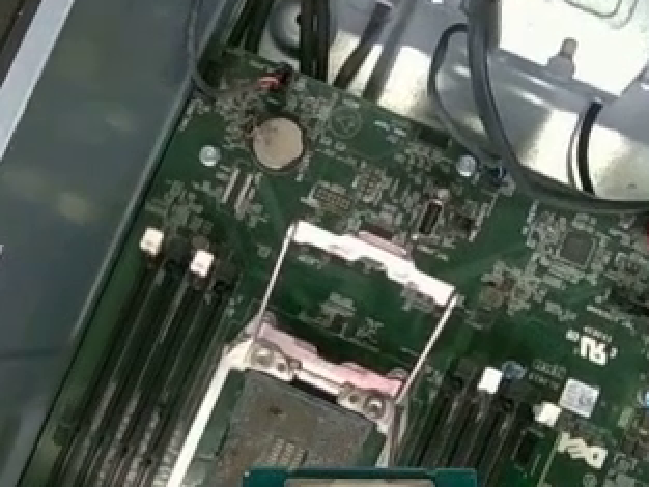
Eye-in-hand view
real distance the surface at (x=102, y=376) to the cpu cover @ (x=361, y=291): 10.5 cm.
camera range to the surface at (x=108, y=88): 24.2 cm.
measured distance the surface at (x=639, y=442) to the surface at (x=353, y=83): 18.1 cm.
sensor-to-cpu cover @ (x=361, y=291) distance: 32.0 cm.
the surface at (x=639, y=442) camera range: 31.3 cm.
